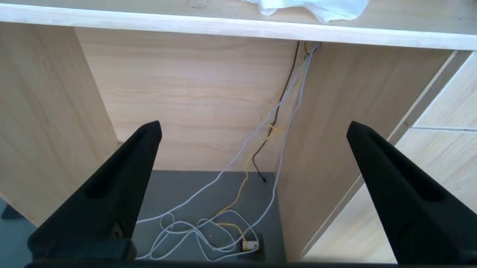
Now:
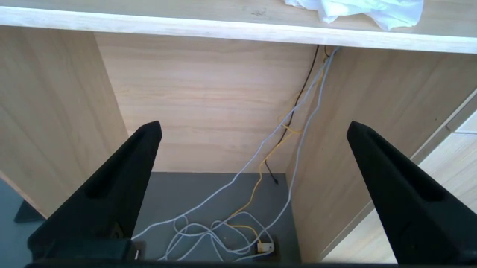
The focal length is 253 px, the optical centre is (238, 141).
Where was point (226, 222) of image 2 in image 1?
[212, 220]
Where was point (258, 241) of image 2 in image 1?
[243, 239]
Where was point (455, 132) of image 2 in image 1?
[412, 127]
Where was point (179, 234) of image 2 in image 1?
[165, 231]
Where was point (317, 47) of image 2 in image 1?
[298, 44]
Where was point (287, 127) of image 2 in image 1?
[271, 126]
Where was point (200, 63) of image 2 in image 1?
[182, 61]
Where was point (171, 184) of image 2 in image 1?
[159, 182]
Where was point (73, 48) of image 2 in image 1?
[51, 45]
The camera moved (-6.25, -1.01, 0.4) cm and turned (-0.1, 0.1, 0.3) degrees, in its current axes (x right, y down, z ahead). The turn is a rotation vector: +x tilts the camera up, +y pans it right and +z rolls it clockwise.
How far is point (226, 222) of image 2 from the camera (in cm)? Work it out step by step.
In image 1: (212, 220)
Lens distortion: small
Without the rotation = (212, 220) rotated by (0.1, -0.1, -0.3) degrees = (212, 220)
Disparity in x = 212 - 226 = -14 px
Pixels from centre = 212 - 238 = -26 px
Depth = (focal length × move right - pixels from centre × move ahead) / disparity = (253 × (-6.25) - (-26) × 0.4) / (-14) = (-1581.25 - (-10.4)) / (-14) = -1570.85 / (-14) = 112.2 cm
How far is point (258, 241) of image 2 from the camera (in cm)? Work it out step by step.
In image 1: (243, 239)
Lens distortion: small
Without the rotation = (243, 239) rotated by (0.1, -0.1, -0.3) degrees = (243, 238)
Disparity in x = 243 - 258 = -15 px
Pixels from centre = 243 - 238 = 5 px
Depth = (focal length × move right - pixels from centre × move ahead) / disparity = (253 × (-6.25) - 5 × 0.4) / (-15) = (-1581.25 - 2) / (-15) = -1583.25 / (-15) = 105.5 cm
